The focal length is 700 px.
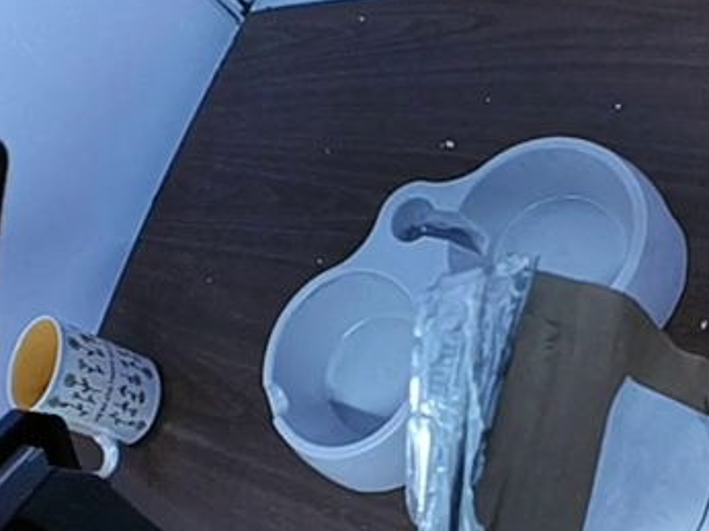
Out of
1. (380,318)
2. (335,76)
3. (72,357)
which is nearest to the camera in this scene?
(380,318)

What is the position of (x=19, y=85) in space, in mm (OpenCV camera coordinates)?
(-366, -184, 676)

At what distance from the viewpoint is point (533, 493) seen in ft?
0.385

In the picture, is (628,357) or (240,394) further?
(240,394)

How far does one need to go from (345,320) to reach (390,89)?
22.7 cm

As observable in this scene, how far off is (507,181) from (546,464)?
34.9 cm

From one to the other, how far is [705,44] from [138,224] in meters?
0.601

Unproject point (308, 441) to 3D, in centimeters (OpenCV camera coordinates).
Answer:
(-3.2, 11.6, 45.3)

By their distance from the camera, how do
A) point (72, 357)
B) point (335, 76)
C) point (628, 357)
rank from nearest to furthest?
point (628, 357), point (72, 357), point (335, 76)

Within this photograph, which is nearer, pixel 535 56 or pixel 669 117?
pixel 669 117

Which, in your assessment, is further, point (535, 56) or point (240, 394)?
point (240, 394)

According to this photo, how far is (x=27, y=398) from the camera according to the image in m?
0.560

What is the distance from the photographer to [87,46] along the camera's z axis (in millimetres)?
727

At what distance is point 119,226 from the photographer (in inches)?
29.77

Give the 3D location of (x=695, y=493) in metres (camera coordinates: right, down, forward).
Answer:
(0.076, 0.054, 0.139)

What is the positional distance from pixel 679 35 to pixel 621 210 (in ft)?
0.549

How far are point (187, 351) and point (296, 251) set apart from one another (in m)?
0.142

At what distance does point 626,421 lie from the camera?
0.133 metres

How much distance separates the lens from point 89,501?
122 mm

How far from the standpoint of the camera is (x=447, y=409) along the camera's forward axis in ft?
0.338

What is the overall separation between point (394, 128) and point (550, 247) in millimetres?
199

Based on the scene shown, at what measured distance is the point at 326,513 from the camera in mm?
479

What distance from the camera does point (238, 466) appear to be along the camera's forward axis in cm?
54.0
